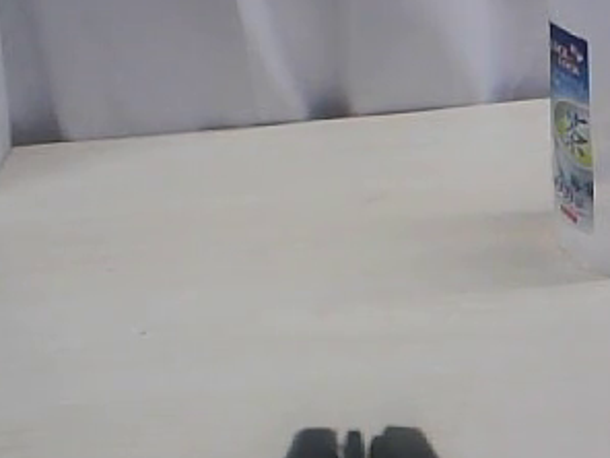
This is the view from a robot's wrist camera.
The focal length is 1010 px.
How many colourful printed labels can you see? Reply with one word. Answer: One
Looking at this photo, what's the depth of the surface at (x=299, y=390)? Roughly is fine. Answer: About 444 millimeters.
I need to know: is the blue printed label seen at (x=569, y=118) over 640 millimeters from the camera? Answer: No.
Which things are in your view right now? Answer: I can see a pale tabletop, a light-coloured curtain behind it, a white surface with a colourful printed label on the right, and the dark tips of my gripper.
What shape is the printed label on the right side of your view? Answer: A tall, narrow rectangle
Check which of the surface at (x=69, y=116) and the surface at (x=182, y=357) is farther from the camera. Answer: The surface at (x=69, y=116).
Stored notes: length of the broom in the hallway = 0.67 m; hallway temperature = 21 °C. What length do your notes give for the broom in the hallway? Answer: The broom in the hallway is 0.67 m long.
